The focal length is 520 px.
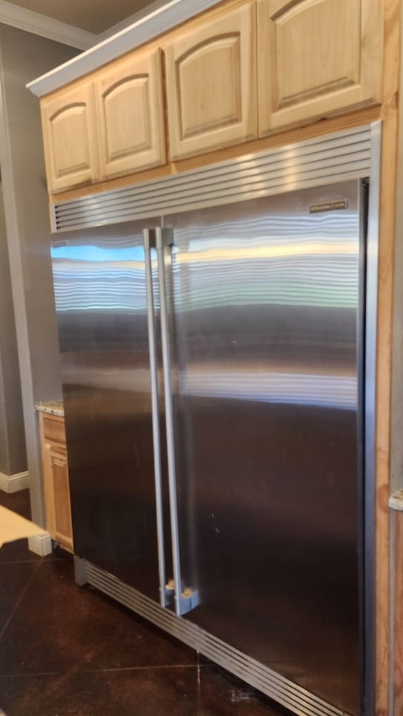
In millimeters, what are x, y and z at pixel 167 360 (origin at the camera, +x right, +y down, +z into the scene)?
(-115, 7, 1734)

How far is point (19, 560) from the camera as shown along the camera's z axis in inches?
109

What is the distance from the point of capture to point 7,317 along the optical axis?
11.2 ft

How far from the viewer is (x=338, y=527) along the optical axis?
1.41m

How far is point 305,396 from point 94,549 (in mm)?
1370

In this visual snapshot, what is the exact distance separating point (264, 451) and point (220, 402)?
21 cm

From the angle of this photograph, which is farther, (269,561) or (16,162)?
(16,162)

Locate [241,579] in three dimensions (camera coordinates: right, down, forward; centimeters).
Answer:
(13, 73, 169)

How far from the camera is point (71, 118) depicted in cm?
210

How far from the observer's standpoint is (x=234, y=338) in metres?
1.57

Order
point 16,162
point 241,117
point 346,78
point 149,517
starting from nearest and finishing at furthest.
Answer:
point 346,78 → point 241,117 → point 149,517 → point 16,162

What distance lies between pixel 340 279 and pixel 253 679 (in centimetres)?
138

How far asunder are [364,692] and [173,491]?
81 cm

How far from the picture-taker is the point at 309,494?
4.78ft

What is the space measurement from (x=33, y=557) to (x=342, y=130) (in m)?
2.53

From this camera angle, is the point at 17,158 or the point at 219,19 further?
the point at 17,158

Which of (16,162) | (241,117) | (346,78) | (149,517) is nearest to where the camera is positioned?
(346,78)

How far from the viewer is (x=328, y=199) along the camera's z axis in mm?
1308

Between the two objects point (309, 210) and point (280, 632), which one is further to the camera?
point (280, 632)

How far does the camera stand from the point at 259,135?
1488 millimetres

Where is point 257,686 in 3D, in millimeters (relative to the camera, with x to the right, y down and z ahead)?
(192, 1119, 1743)

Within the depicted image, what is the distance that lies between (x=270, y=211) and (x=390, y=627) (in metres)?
1.19

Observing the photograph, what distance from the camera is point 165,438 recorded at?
1829mm
